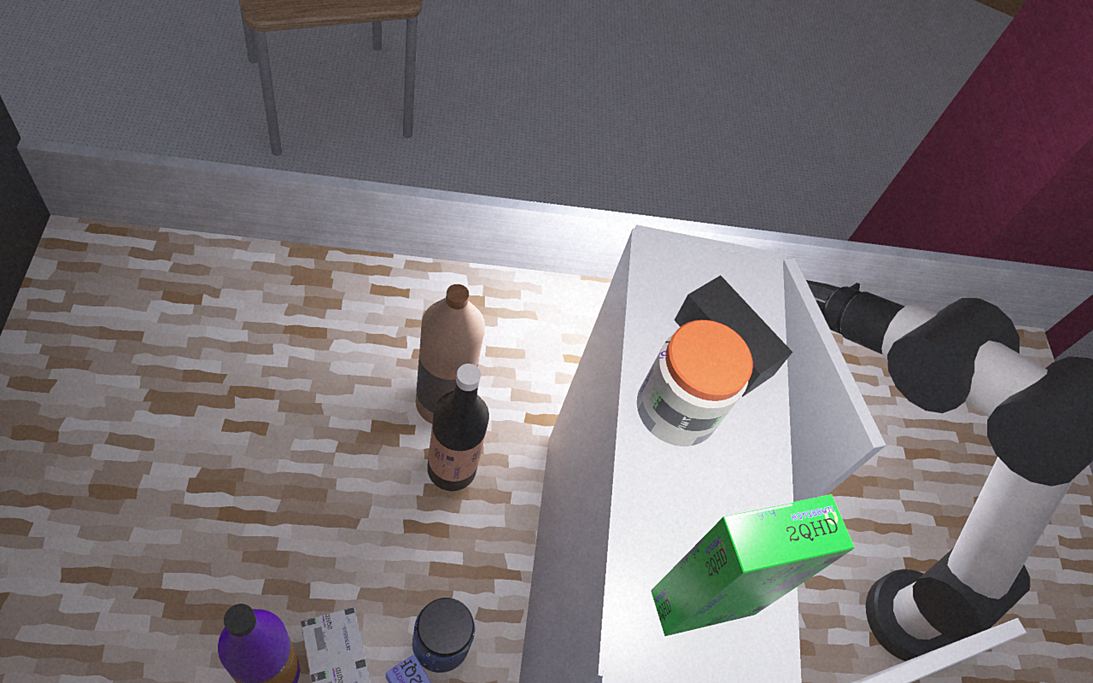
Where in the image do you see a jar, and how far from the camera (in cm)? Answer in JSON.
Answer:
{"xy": [443, 634], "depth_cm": 110.0}

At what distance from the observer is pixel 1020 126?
1672 millimetres

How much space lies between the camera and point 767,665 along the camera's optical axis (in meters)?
0.706

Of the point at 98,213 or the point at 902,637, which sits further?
the point at 98,213

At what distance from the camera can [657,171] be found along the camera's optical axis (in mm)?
2661

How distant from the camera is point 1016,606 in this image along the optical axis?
53.80 inches

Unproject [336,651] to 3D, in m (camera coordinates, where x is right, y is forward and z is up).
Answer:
(-0.268, 1.095, -0.395)

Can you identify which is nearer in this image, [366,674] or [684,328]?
[684,328]

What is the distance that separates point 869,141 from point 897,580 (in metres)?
1.966

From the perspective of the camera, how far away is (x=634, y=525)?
2.462 ft

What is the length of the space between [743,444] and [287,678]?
64.8 cm

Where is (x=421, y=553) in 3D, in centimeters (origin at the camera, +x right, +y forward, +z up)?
(-18.2, 125.5, -30.9)

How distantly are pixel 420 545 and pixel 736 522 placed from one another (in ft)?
2.558

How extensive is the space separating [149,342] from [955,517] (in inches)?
52.70

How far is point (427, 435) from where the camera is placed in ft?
4.436

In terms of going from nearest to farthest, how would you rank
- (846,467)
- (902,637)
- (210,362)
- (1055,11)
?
(846,467) → (902,637) → (210,362) → (1055,11)

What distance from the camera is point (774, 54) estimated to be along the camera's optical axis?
3.050m

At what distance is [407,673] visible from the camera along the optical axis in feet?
3.714
